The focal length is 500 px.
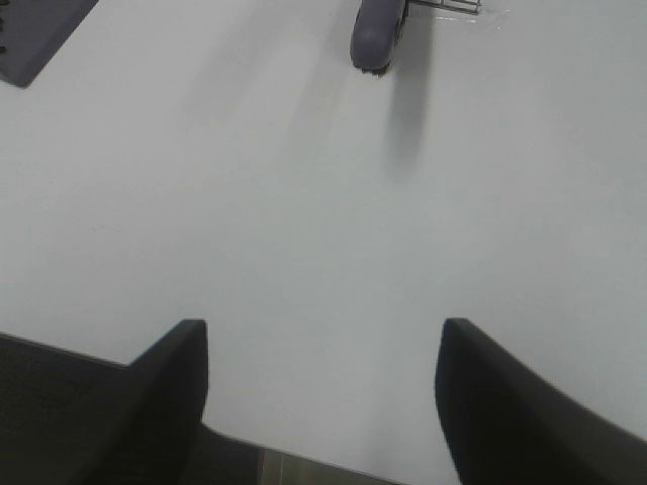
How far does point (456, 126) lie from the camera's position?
436mm

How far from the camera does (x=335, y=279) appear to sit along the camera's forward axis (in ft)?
1.166

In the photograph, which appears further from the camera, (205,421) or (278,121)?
(278,121)

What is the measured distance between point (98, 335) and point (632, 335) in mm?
354

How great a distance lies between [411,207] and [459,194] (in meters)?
0.041

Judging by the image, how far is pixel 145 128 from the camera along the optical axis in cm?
41.4

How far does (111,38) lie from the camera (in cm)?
46.4

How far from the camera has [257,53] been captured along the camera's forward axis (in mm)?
468

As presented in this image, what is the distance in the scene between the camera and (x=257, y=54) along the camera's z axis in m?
0.467

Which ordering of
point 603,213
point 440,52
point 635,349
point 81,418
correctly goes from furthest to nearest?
1. point 440,52
2. point 603,213
3. point 635,349
4. point 81,418

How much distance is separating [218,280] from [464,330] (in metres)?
0.262

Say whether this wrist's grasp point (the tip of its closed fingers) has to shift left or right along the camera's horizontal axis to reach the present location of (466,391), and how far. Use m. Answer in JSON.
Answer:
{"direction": "right", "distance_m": 0.028}

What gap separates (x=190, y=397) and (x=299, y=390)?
0.731 feet

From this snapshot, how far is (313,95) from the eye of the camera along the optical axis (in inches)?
17.52

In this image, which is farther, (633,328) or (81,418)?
(633,328)

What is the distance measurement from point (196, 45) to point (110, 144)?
0.427 feet

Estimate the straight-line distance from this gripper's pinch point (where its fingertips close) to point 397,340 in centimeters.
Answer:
22.5

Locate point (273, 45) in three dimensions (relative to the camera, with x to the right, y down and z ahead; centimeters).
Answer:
(-4.7, -16.7, 47.4)

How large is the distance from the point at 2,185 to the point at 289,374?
0.842 ft

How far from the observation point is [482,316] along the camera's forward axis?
34.7 centimetres

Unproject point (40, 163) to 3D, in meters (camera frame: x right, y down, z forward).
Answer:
(-0.216, -0.047, 0.391)

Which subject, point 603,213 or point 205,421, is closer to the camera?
point 205,421

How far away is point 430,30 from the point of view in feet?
1.639

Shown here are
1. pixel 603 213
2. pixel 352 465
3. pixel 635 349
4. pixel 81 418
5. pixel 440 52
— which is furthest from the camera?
pixel 440 52

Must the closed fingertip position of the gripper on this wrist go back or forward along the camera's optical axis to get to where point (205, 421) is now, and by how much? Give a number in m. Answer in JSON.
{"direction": "forward", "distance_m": 0.185}

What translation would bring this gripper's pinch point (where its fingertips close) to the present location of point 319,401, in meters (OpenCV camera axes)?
(-0.003, 0.078, 0.192)

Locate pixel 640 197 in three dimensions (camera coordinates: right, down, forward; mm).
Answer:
(253, -22, 408)
